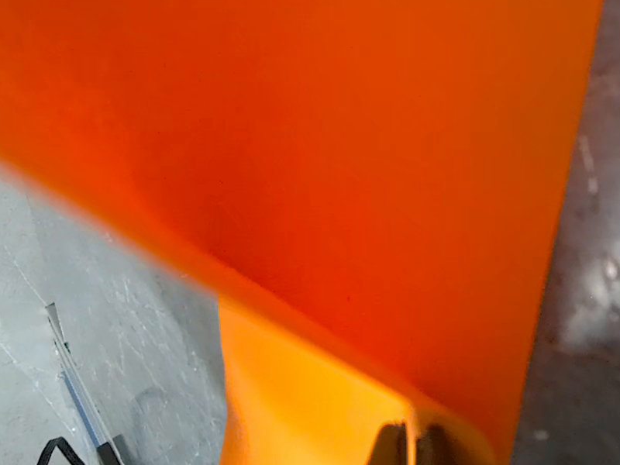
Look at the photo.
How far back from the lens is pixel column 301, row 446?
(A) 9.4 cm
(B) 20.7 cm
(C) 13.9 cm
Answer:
(C)
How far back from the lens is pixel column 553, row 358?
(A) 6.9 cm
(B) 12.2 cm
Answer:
(A)
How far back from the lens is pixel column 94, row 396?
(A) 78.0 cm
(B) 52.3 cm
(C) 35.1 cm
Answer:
(B)
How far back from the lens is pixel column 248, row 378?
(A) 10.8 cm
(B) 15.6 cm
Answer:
(B)
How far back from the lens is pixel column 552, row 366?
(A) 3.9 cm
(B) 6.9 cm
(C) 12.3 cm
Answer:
(B)
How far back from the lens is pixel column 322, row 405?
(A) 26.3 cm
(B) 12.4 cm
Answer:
(B)
